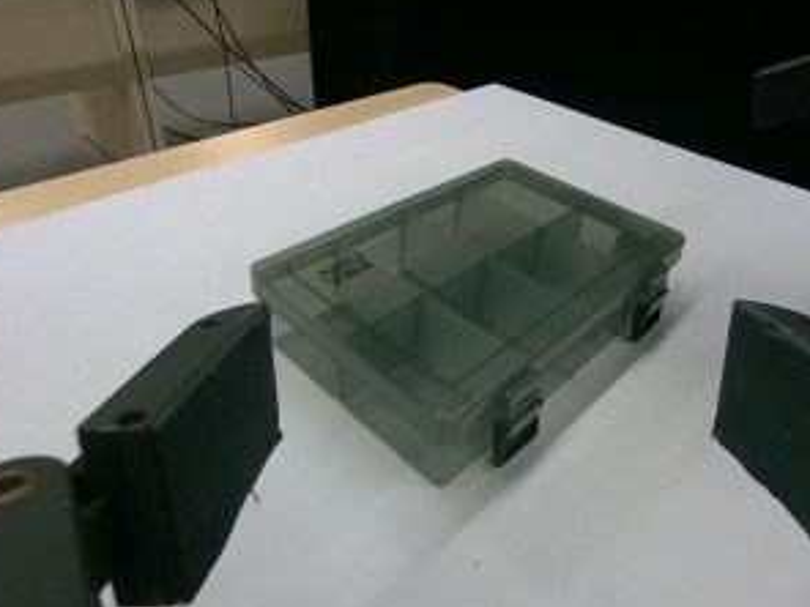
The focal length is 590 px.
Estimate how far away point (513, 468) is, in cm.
25.3
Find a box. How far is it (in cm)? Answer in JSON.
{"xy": [474, 304], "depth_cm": 31.7}
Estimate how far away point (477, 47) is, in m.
1.261
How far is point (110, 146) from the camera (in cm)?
189.7
